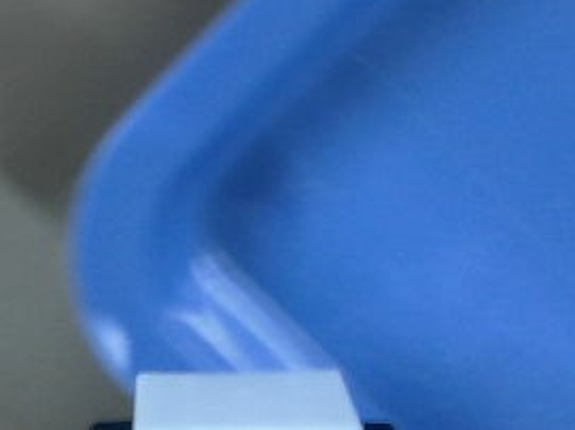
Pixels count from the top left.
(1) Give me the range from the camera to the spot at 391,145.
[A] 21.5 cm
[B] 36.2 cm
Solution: A
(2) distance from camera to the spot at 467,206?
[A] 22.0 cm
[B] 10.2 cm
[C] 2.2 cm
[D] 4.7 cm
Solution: A
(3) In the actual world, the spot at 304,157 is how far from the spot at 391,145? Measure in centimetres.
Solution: 1.9 cm
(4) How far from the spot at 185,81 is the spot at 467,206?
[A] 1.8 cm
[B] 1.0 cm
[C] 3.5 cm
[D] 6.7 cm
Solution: D
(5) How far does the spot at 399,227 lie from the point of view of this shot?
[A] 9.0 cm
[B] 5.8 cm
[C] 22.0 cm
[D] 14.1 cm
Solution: C
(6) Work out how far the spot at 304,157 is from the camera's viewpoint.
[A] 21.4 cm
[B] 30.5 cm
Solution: A
